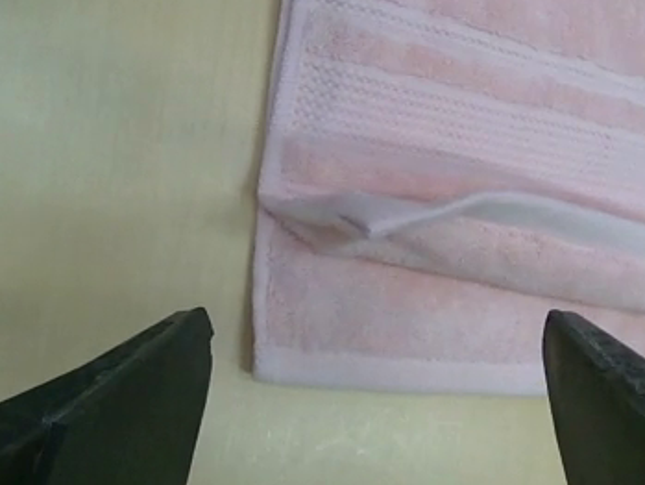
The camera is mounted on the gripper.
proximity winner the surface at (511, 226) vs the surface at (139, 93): the surface at (139, 93)
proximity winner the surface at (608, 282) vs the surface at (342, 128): the surface at (342, 128)
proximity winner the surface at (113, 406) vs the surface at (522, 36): the surface at (113, 406)
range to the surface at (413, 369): 26.1 cm
